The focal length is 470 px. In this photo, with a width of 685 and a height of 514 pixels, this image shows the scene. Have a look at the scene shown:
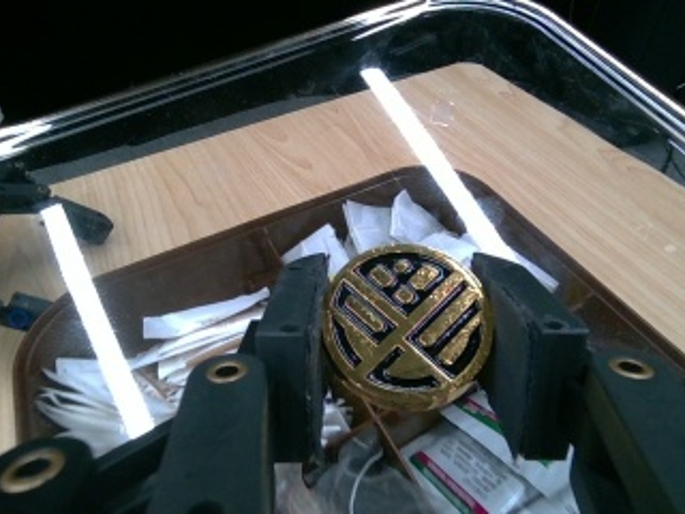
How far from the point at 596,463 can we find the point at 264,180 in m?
0.35

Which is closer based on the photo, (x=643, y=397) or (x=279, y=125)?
(x=643, y=397)

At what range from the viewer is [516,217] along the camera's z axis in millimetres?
256

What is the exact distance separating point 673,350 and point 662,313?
0.10 metres

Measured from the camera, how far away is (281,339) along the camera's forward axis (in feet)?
0.24

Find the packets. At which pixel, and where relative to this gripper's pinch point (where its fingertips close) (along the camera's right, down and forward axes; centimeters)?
(172, 343), offset (-9.9, 3.7, 12.6)

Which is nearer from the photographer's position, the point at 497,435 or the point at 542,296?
the point at 542,296

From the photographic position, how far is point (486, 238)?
0.26 m

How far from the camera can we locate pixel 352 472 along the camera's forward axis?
17.4cm

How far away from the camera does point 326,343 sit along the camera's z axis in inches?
3.45

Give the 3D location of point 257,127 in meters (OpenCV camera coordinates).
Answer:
(-0.079, -0.122, 0.440)

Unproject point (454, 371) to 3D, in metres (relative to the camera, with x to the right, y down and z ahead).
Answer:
(0.020, 0.021, 0.083)

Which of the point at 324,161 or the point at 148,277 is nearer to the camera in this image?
the point at 148,277

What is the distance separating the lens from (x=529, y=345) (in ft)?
0.23

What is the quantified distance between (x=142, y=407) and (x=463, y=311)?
16.9 cm

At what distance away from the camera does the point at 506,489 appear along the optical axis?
0.17m

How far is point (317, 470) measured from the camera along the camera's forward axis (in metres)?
0.18

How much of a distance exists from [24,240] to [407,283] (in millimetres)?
352
